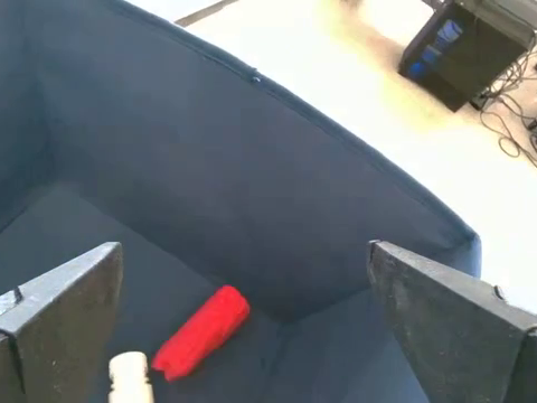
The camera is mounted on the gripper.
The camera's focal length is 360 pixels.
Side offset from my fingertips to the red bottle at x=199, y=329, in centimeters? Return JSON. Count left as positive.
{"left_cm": 3.3}
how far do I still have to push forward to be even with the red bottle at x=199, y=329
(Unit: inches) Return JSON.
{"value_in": 8.1}
